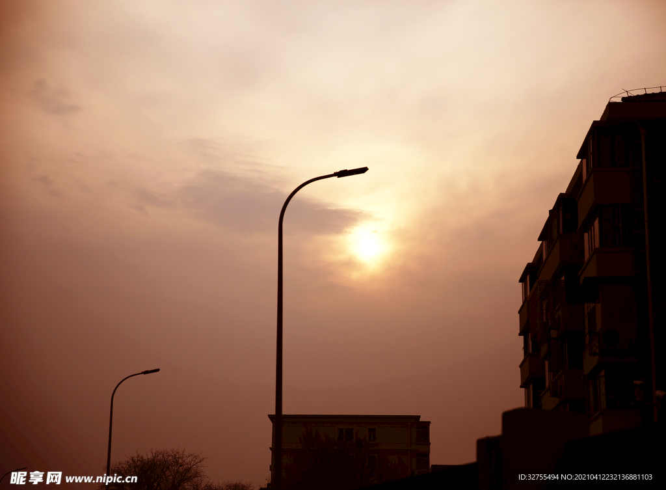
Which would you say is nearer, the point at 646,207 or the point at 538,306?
the point at 646,207

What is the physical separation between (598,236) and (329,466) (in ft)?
175

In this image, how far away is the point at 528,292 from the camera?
168 feet

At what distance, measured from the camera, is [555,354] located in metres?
38.4

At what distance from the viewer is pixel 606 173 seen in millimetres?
30250

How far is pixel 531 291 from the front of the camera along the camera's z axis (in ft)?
161

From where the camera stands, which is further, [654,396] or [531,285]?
[531,285]

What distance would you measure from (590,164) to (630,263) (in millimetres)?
4783

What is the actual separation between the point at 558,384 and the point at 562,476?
3336 cm

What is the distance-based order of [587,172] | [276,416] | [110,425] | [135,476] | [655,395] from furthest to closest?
[135,476]
[110,425]
[587,172]
[655,395]
[276,416]

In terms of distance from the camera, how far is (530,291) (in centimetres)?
4972

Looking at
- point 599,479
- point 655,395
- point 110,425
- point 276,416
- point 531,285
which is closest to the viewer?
point 599,479

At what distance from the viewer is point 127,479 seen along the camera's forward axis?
75312mm

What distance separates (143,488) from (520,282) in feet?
158

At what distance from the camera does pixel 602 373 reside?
30.1 meters

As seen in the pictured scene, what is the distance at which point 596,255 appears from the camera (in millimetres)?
29781

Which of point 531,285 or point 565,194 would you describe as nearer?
point 565,194

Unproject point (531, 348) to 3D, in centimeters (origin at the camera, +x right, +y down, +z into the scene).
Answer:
(1405, 731, 4975)

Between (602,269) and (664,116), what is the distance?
7.92m

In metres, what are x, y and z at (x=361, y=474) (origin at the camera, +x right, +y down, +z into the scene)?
(3.10, 25.18, 77.19)

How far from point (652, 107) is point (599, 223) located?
6.27 m

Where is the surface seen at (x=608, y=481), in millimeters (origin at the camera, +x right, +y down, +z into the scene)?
(2061, 1767, 5266)

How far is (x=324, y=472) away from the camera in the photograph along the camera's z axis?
41.5 m
